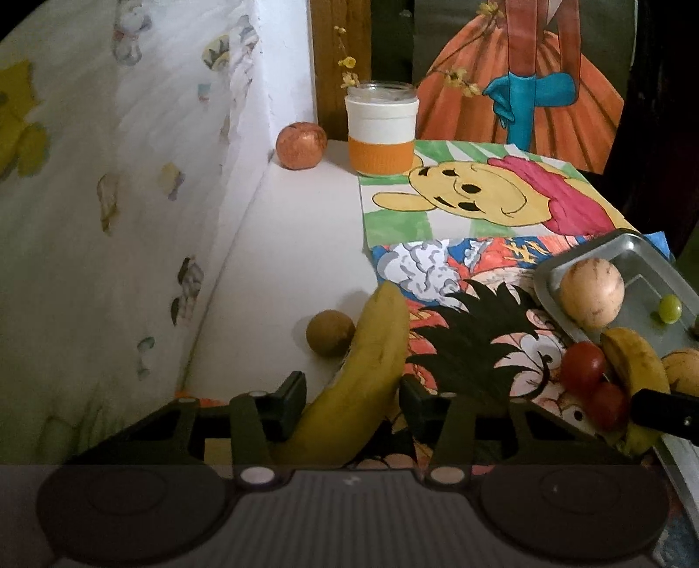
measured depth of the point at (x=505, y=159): 15.7 in
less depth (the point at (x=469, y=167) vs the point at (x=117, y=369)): The point at (x=117, y=369)
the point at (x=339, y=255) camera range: 10.2 in
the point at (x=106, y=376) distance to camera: 3.2 in
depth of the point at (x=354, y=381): 5.6 in
